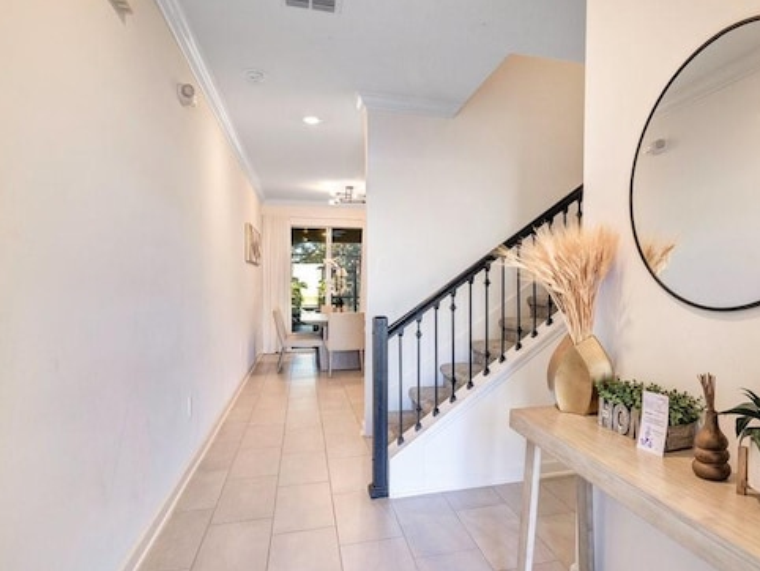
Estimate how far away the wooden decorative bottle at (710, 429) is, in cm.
115.2
